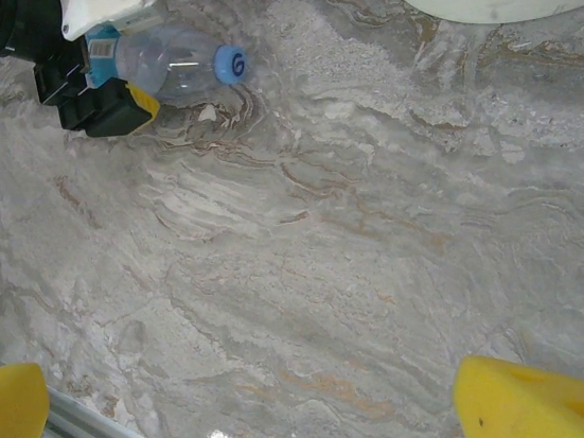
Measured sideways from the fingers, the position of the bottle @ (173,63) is 2.6in to the left.
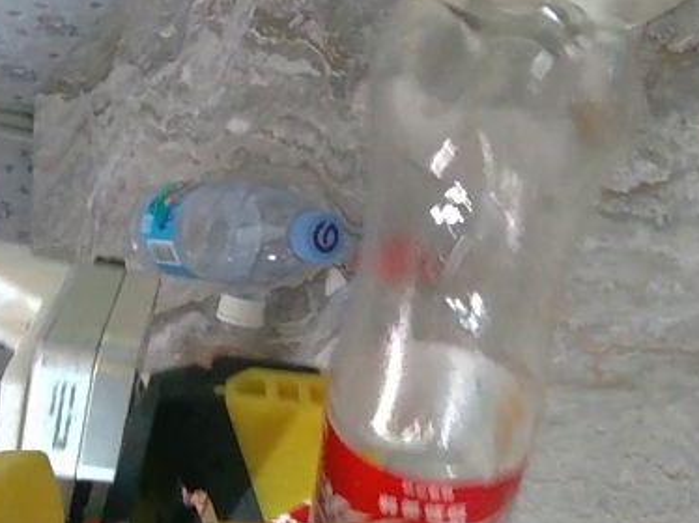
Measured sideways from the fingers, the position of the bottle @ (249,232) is 3.6in to the left.
